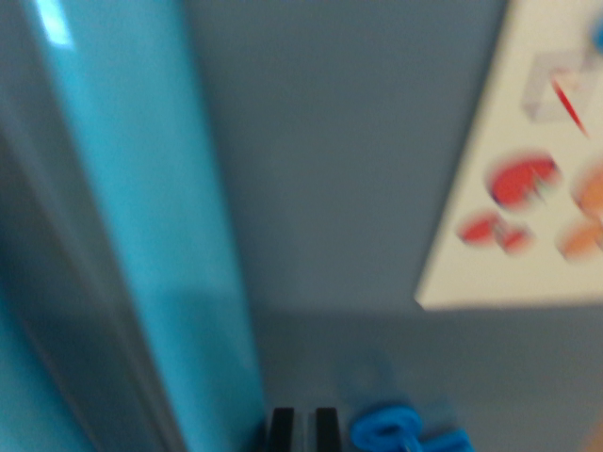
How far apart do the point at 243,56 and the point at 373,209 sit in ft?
0.16

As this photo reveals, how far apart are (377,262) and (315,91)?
0.169 ft

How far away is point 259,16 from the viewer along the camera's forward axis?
0.11 meters

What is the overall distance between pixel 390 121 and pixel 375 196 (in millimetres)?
20

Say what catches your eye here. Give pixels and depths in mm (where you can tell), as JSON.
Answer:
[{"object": "white sheet", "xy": [528, 187]}, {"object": "fridge door", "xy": [349, 187], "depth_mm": 136}, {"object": "shiny turquoise strip", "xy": [151, 226]}]

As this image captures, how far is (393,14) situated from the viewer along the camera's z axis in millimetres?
113

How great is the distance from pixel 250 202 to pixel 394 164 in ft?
0.12

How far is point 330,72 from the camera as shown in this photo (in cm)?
11.8

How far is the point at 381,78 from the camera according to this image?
4.71 inches

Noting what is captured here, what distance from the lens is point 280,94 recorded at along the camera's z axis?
0.12 m

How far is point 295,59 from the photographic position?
0.12 metres

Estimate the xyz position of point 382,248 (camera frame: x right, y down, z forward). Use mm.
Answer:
(20, 4, 149)

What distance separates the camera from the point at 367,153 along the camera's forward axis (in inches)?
5.14

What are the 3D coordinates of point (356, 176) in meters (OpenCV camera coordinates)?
(0.012, -0.013, 0.134)

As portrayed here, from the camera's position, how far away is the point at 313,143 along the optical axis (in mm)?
128
